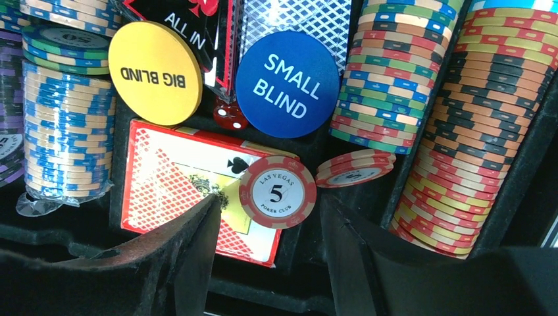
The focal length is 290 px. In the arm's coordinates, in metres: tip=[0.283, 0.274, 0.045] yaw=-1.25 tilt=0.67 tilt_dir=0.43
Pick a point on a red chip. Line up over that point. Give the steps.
Red chip: pixel (278, 192)
Where the gripper would land: (271, 199)
Error right in the image ≈ 0.004 m
Error up in the image ≈ 0.005 m
Image right, in the arm's axes = (cos(yaw), sin(yaw)) = (cos(-1.25), sin(-1.25)) = (0.315, -0.949)
Image up, in the arm's axes = (-sin(yaw), cos(yaw)) = (0.949, 0.315)
Move = error right × image right + error up × image up = 0.004 × (0.315, -0.949) + 0.005 × (0.949, 0.315) = (0.006, -0.002) m
Goal = tip + move = (0.283, 0.274) + (0.006, -0.002) = (0.289, 0.272) m
Distance to move = √(0.006² + (-0.002)²) = 0.006 m
Lined up before moving (within 0.02 m)? 0.006 < 0.02, so yes
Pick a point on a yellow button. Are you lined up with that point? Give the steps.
Yellow button: pixel (156, 74)
Where the gripper would land: (271, 199)
Error right in the image ≈ -0.052 m
Error up in the image ≈ 0.062 m
Image right, in the arm's axes = (cos(yaw), sin(yaw)) = (cos(-1.25), sin(-1.25)) = (0.315, -0.949)
Image up, in the arm's axes = (-sin(yaw), cos(yaw)) = (0.949, 0.315)
Move = error right × image right + error up × image up = -0.052 × (0.315, -0.949) + 0.062 × (0.949, 0.315) = (0.042, 0.069) m
Goal = tip + move = (0.283, 0.274) + (0.042, 0.069) = (0.325, 0.343) m
Distance to move = √(0.042² + 0.069²) = 0.081 m
Lined up (within 0.02 m)? 0.081 ≥ 0.02, so no
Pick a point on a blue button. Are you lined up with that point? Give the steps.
Blue button: pixel (287, 75)
Where the gripper would land: (271, 199)
Error right in the image ≈ 0.008 m
Error up in the image ≈ 0.062 m
Image right, in the arm's axes = (cos(yaw), sin(yaw)) = (cos(-1.25), sin(-1.25)) = (0.315, -0.949)
Image up, in the arm's axes = (-sin(yaw), cos(yaw)) = (0.949, 0.315)
Move = error right × image right + error up × image up = 0.008 × (0.315, -0.949) + 0.062 × (0.949, 0.315) = (0.061, 0.012) m
Goal = tip + move = (0.283, 0.274) + (0.061, 0.012) = (0.344, 0.286) m
Distance to move = √(0.061² + 0.012²) = 0.062 m
Lined up (within 0.02 m)? 0.062 ≥ 0.02, so no
